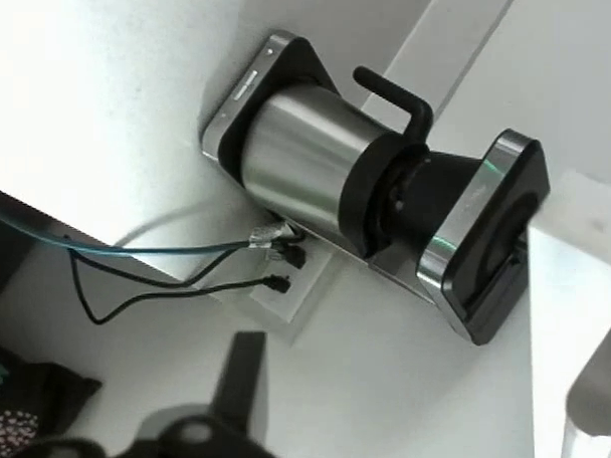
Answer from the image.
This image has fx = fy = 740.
How far does the camera sit from the surface at [115, 319]? Answer in inches. Round it.
Answer:
44 inches
How far does the camera sit from the surface at [318, 410]? Answer in inches. Round it.
Answer:
39 inches
How far does the camera sit from the surface at [104, 427]? Answer in inches. Round it.
Answer:
42 inches
